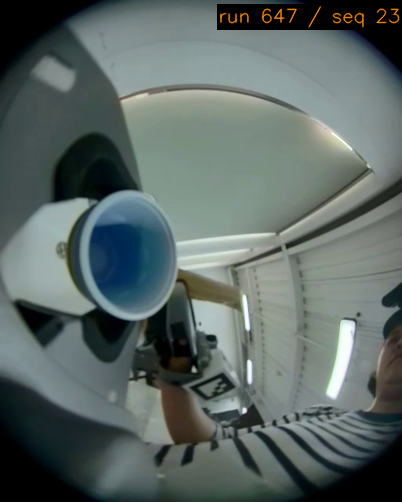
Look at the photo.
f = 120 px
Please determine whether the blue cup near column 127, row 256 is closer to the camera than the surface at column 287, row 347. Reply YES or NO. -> YES
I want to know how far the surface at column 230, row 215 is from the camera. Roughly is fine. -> around 41 in
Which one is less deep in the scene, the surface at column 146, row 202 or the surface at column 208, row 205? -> the surface at column 146, row 202
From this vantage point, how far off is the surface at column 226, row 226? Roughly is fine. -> around 51 in
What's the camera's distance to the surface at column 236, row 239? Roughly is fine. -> around 64 in
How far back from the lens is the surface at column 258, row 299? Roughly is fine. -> around 118 in
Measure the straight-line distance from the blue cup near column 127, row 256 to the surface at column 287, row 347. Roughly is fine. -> around 126 in
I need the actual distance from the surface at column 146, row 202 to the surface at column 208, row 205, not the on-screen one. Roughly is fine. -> around 32 in
